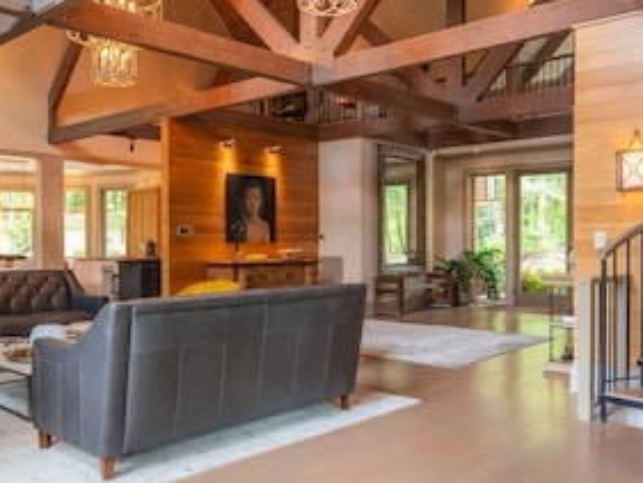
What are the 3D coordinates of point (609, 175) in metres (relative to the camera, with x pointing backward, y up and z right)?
(-4.86, 0.48, 2.09)

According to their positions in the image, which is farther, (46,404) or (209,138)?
(209,138)

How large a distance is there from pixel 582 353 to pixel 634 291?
745mm

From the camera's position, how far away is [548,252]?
10.7m

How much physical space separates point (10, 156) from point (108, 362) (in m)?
7.92

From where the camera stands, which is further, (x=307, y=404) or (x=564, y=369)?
(x=564, y=369)

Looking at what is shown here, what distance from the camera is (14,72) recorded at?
9.48m

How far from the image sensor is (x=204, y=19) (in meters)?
11.0

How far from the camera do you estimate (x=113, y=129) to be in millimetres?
9243

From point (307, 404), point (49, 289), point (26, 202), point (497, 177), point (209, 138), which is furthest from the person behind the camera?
point (26, 202)

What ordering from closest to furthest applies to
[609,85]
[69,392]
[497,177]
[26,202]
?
[69,392], [609,85], [497,177], [26,202]

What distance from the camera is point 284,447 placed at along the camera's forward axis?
3.51m

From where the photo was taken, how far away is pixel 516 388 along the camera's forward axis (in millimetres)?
4978

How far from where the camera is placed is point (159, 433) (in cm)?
315

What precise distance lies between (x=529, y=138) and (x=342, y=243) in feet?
10.7

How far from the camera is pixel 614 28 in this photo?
15.8ft

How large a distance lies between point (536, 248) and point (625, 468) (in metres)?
7.79

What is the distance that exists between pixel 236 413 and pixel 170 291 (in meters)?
5.65

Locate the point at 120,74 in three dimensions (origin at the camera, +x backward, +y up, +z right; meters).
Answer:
(-5.99, 1.56, -1.90)

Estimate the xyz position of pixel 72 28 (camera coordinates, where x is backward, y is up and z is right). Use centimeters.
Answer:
(-477, 159, -188)

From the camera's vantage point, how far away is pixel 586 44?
496 centimetres

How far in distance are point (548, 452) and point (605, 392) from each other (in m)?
0.87

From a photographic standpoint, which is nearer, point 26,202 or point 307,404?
point 307,404
